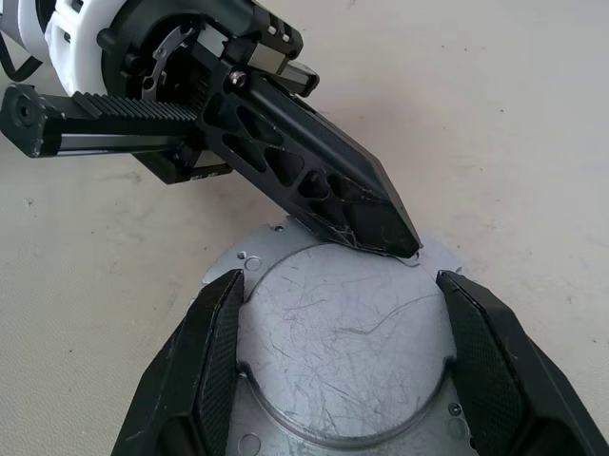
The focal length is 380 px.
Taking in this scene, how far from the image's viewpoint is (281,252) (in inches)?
4.42

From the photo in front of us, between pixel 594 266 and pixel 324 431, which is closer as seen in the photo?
pixel 324 431

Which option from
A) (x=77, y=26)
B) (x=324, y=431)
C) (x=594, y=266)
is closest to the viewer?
(x=324, y=431)

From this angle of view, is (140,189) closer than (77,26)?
No

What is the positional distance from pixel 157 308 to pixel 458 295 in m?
0.106

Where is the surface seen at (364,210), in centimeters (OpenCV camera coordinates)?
(1.8, -0.5, 10.5)

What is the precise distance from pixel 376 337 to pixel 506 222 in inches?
3.86

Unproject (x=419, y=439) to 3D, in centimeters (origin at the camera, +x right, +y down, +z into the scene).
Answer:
(2.6, 4.6, 8.1)

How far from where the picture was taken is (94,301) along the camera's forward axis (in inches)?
5.71

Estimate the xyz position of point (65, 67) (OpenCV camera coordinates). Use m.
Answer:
(-0.069, -0.047, 0.110)

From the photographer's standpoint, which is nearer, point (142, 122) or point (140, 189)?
point (142, 122)

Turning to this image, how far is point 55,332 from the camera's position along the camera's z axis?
0.138 metres

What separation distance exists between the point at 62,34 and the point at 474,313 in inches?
5.25

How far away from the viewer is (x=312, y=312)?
9.7 centimetres

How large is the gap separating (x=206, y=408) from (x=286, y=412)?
0.89 inches

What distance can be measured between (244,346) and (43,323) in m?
0.096

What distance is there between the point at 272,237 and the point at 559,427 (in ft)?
0.264

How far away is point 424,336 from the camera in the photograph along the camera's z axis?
0.092 m

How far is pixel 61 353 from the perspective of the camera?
0.133 metres

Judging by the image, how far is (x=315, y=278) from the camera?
0.103m

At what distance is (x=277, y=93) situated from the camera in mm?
105

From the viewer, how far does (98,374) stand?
12.7cm

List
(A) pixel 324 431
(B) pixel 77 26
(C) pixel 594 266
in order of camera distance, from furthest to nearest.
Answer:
(C) pixel 594 266 → (B) pixel 77 26 → (A) pixel 324 431
